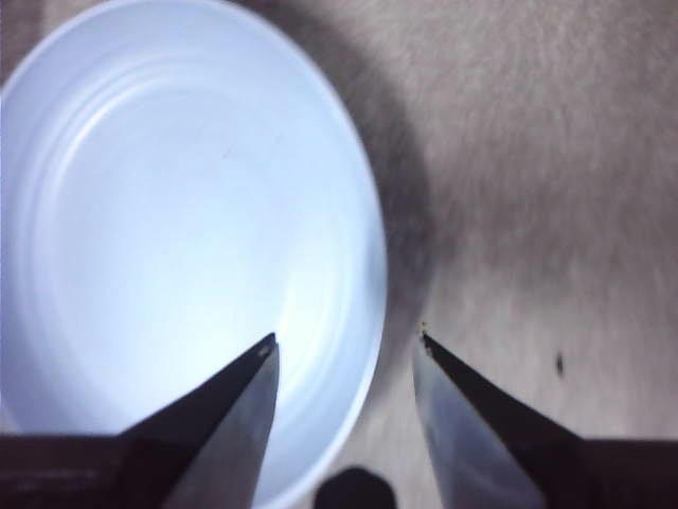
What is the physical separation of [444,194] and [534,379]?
68mm

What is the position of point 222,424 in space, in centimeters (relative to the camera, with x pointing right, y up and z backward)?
(-2.2, -3.1, -8.6)

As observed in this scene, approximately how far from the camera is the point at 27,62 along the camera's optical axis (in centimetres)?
19.2

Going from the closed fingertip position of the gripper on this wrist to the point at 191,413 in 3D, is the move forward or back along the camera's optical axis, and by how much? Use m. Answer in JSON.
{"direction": "back", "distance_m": 0.036}

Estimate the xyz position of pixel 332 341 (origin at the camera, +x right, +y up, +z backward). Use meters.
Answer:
(-0.006, -0.033, -0.177)

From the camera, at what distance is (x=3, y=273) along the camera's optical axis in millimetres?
216

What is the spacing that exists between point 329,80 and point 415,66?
0.032 metres

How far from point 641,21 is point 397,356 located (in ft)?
0.431

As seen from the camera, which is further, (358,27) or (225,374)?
(358,27)

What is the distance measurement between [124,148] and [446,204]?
0.139 metres

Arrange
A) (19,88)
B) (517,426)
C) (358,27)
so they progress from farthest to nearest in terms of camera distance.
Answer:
(19,88), (358,27), (517,426)

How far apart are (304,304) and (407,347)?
4.2cm

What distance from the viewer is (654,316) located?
0.145 metres

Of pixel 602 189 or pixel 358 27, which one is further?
pixel 358 27

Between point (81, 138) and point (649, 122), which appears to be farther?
point (81, 138)

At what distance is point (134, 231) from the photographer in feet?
0.678

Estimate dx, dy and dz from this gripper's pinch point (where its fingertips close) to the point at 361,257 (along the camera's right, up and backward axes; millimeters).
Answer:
(4, 28, -43)

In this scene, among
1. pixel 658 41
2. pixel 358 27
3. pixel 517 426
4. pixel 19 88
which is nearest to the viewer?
pixel 517 426

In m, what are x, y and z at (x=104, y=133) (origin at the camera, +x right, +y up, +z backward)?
(-0.105, 0.052, -0.207)

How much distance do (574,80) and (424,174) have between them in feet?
0.178

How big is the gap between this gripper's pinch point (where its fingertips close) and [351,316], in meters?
0.049

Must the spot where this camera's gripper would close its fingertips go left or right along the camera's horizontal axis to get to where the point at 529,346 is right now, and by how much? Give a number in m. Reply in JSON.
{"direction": "right", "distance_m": 0.059}

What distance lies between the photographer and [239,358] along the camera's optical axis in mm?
111

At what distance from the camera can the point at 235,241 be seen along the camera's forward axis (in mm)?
191

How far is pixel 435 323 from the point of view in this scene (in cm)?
16.8

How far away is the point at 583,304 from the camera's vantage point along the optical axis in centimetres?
15.2

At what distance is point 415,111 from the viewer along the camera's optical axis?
0.167 meters
